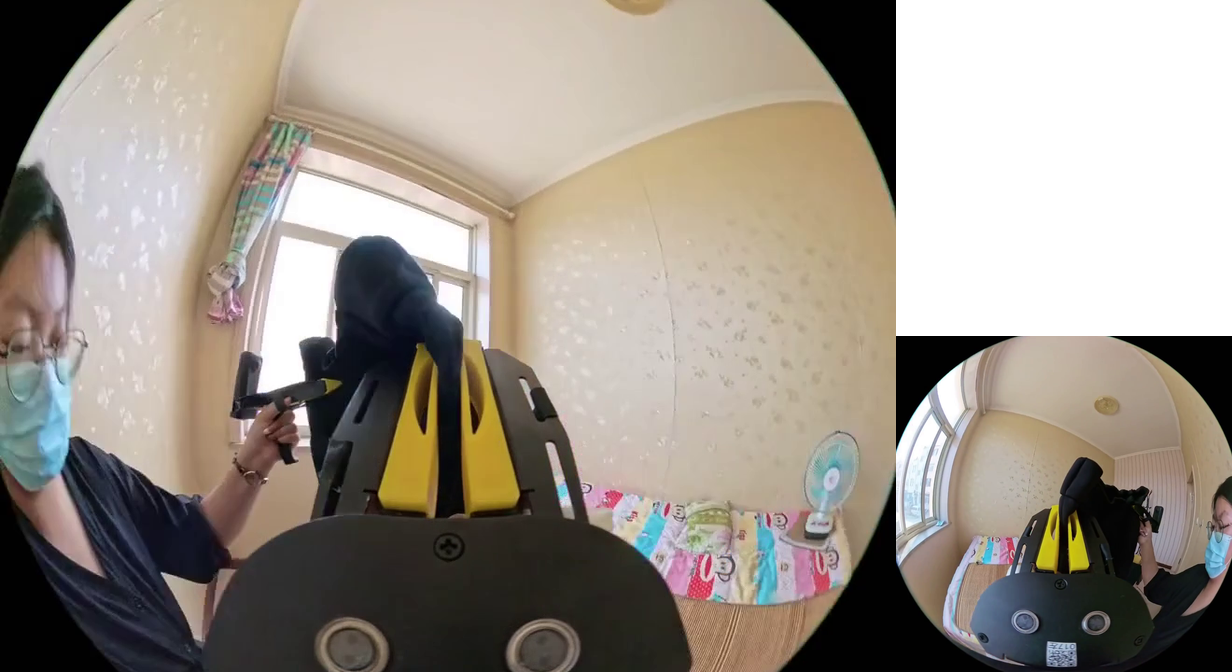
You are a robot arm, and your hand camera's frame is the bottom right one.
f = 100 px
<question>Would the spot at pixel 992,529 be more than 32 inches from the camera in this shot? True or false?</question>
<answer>True.</answer>
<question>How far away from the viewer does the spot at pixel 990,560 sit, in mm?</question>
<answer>910 millimeters.</answer>
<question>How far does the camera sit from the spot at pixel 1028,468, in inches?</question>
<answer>68.3 inches.</answer>
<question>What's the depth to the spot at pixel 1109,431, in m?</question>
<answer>1.824 meters.</answer>
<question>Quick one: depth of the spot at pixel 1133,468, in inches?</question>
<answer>93.1 inches.</answer>
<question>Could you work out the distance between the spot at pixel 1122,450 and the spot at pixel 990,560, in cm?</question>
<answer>378.7 centimeters.</answer>
